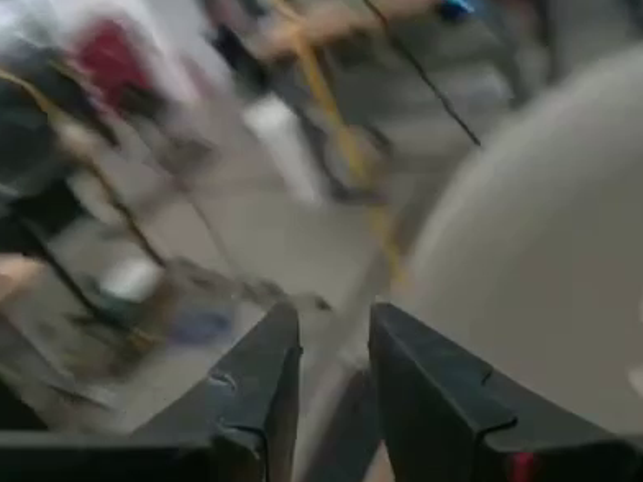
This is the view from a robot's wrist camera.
Give me the depth of the surface at (69, 317). I need it in m.
Roughly 3.09 m from the viewpoint.
Need depth of the surface at (460, 158) from the camera. I need it in m.
Looks like 3.02 m.
what is distance of the surface at (207, 220) to the camera
I need it in m.
The surface at (207, 220) sits about 3.77 m away.
What's the camera's distance to the surface at (68, 340)? I need it in m.
The surface at (68, 340) sits about 3.03 m away.
How much distance lies between the surface at (207, 220) and the surface at (68, 340), point to point? I need it in m.
The distance is about 1.24 m.
